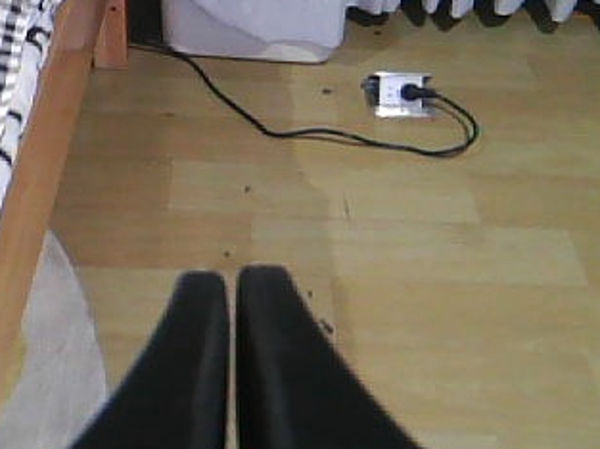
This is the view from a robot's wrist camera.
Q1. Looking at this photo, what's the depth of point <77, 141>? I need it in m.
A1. 1.6 m

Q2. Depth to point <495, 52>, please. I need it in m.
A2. 1.9 m

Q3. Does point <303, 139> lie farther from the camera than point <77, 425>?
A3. Yes

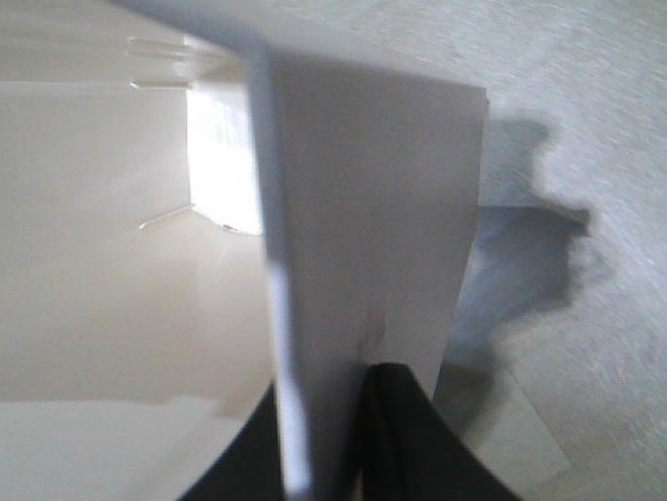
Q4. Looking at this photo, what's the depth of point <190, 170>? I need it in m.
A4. 0.6 m

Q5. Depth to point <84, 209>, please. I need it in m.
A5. 0.5 m

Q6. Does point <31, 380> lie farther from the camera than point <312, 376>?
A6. Yes

